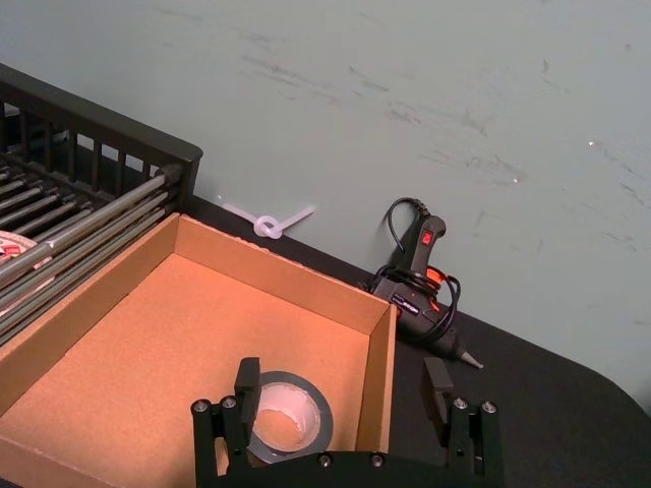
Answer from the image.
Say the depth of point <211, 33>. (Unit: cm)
36.1 cm

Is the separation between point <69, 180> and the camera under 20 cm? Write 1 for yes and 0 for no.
0

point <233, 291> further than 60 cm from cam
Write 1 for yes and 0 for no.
0

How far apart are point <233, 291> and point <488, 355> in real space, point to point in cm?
24.9 cm

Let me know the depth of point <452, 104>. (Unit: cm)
33.7 cm

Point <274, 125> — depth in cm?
38.4 cm

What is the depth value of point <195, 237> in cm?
33.9 cm

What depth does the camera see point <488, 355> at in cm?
38.5 cm

